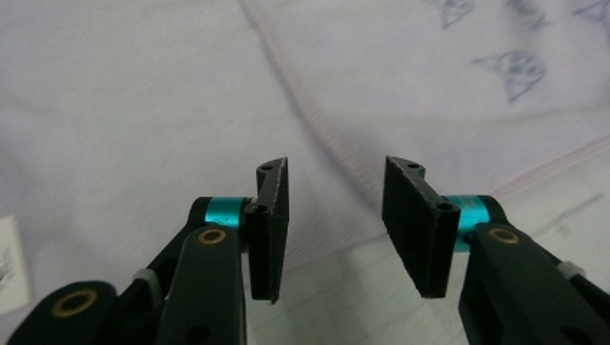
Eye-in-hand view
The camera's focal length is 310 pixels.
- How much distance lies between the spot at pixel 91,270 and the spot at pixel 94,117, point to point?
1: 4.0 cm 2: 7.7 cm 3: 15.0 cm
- 2
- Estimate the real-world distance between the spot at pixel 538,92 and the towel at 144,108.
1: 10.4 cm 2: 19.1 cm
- 2
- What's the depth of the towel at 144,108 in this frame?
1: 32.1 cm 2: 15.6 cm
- 2
